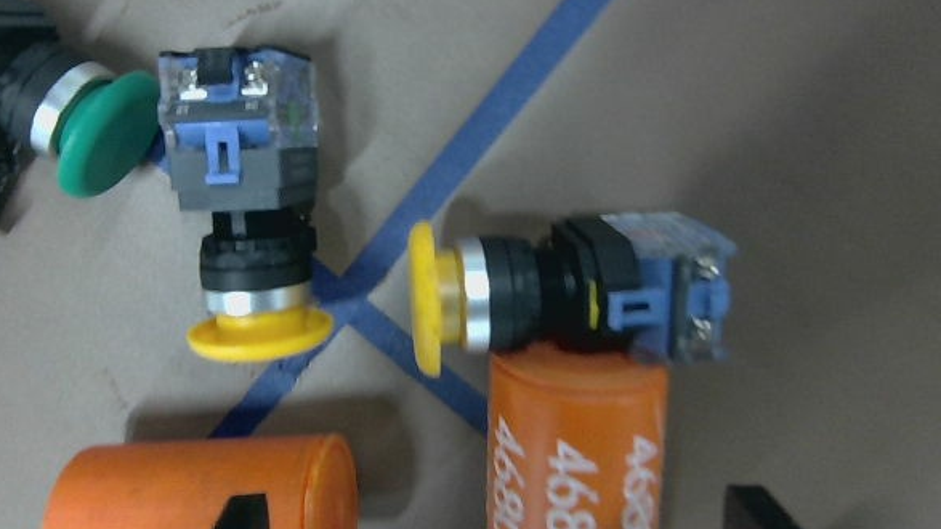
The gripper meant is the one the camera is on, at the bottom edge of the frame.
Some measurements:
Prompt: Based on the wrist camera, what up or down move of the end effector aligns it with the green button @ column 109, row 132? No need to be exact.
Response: Up: 0.08m

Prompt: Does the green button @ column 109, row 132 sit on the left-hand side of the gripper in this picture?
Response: Yep

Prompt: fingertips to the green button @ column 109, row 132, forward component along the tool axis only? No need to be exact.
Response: 0.04m

